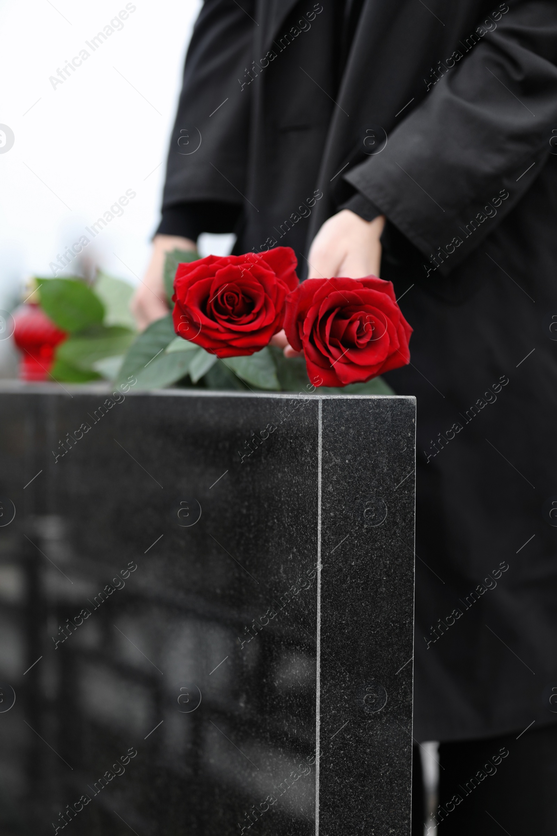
[request] Is it more than 40cm from the camera to the red rose located at 347,329?
[reply] Yes.
[request] What's the camera depth reading for the surface at 372,700? In centimeters, please. Roughly is fine.
[reply] Approximately 47cm.
[request] How far does the camera sit from the surface at 521,680? In centimeters, please. Roughly is fine.
[reply] Approximately 59cm.
[request] depth from camera for the surface at 514,414
In centimeters, please. Roughly is fine.
[reply] Approximately 60cm.
[request] Checking: how far is the surface at 348,340 from the surface at 521,680? In centimeters, please. Roughly is fine.
[reply] Approximately 27cm.
